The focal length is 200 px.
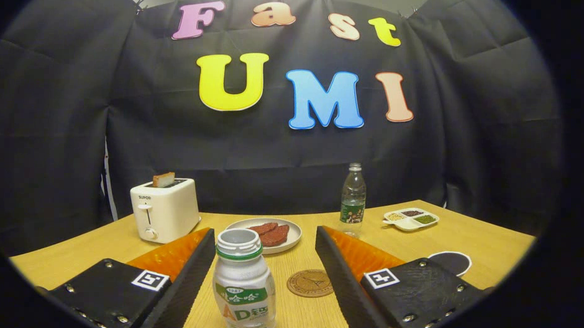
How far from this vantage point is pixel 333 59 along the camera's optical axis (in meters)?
0.832

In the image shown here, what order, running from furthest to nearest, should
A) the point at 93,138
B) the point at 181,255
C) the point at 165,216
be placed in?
the point at 93,138 > the point at 165,216 > the point at 181,255

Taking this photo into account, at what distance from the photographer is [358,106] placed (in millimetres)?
861

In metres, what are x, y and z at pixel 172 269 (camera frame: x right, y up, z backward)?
(-0.062, -0.069, -0.083)

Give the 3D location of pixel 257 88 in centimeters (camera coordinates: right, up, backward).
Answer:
(-13.9, 36.1, -79.0)

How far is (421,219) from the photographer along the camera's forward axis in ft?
1.695

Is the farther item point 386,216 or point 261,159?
point 261,159

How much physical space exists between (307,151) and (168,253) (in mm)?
761

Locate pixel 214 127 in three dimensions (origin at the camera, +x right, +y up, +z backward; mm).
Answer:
(-316, 170, -773)

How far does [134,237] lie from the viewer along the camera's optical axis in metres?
0.411

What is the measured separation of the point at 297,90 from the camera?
0.818 m

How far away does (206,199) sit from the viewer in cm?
79.0

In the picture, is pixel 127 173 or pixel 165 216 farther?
pixel 127 173

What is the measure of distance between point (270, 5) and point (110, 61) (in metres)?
0.938

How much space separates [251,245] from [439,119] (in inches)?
45.35

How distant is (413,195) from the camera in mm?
927

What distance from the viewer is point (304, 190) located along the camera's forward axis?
0.843 meters

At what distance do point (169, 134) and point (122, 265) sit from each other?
0.829 meters

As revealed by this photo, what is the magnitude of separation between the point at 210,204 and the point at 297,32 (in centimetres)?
101.3

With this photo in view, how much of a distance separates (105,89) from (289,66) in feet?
3.075

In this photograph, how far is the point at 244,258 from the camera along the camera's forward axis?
5.52 inches

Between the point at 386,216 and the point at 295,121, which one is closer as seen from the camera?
the point at 386,216

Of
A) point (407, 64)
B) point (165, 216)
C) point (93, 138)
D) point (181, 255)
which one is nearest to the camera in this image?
point (181, 255)
